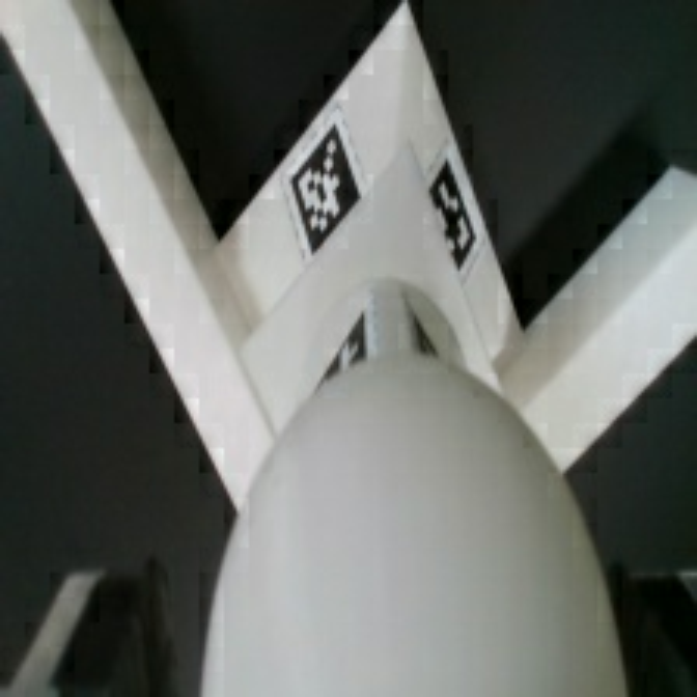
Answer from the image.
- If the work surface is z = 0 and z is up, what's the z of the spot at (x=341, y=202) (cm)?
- The spot at (x=341, y=202) is 2.1 cm above the work surface.
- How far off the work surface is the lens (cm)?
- The lens's height over the work surface is 18.6 cm.
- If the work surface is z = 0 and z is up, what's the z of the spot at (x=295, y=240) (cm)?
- Relative to the work surface, the height of the spot at (x=295, y=240) is 1.6 cm.
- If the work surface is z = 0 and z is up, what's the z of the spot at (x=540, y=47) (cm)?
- Measured up from the work surface, the spot at (x=540, y=47) is at 0.0 cm.
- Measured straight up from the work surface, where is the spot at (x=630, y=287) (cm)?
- The spot at (x=630, y=287) is 2.7 cm above the work surface.
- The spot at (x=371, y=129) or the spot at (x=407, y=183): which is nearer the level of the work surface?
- The one that's lower is the spot at (x=371, y=129).
